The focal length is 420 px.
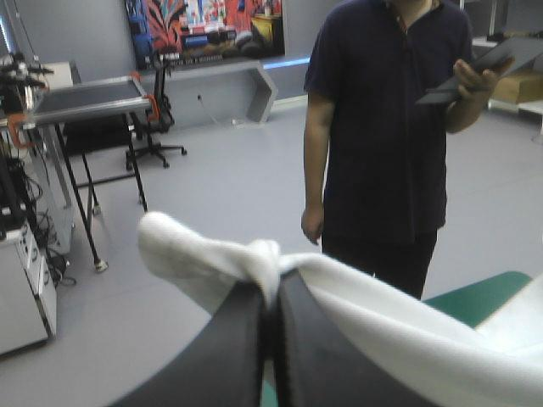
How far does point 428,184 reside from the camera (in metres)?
1.171

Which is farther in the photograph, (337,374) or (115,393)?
(115,393)

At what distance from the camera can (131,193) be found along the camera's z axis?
3.446 meters

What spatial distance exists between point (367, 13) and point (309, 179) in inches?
17.82

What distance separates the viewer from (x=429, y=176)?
45.73 inches

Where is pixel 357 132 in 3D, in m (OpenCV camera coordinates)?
(0.236, -0.132, 1.108)

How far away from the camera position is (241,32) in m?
4.466

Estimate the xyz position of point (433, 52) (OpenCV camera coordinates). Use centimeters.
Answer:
(40.2, -31.9, 103.2)

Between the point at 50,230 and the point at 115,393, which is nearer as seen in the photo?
the point at 115,393

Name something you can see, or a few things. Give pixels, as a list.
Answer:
- white T-shirt (204, 264)

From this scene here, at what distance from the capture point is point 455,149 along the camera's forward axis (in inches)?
147.07

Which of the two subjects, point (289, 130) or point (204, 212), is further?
point (289, 130)

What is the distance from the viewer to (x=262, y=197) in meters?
3.075

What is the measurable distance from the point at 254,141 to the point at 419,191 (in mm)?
3159

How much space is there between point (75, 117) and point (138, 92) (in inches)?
14.30

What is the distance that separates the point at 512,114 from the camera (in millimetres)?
4473

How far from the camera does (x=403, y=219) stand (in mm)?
1183

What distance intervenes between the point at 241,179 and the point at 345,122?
2.330m
